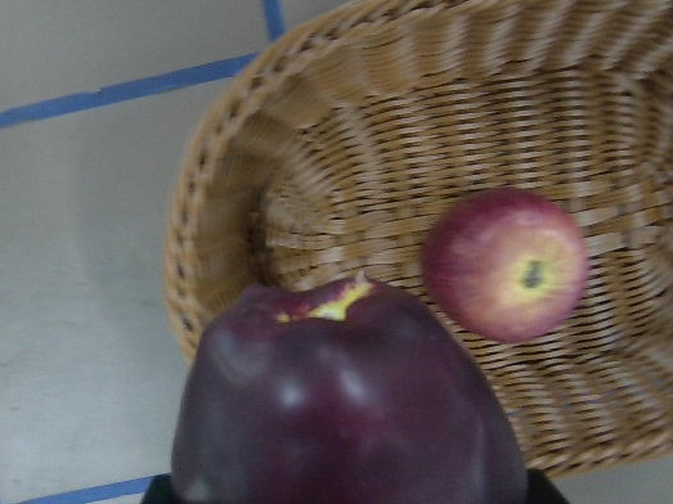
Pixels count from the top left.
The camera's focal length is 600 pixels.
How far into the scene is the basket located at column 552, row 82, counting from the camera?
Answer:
Close to 33.0 centimeters.
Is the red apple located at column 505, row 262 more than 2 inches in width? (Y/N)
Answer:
Y
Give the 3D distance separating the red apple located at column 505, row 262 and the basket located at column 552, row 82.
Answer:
They're about 12.1 centimeters apart.
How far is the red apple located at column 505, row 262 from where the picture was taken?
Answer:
That's 27.8 centimeters.
